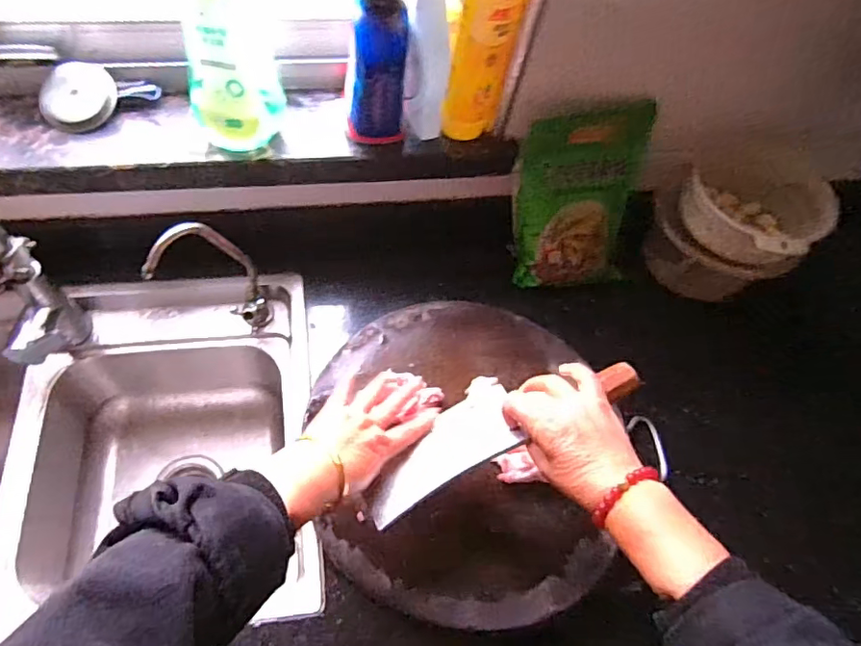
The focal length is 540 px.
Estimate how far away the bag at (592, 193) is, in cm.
72.7
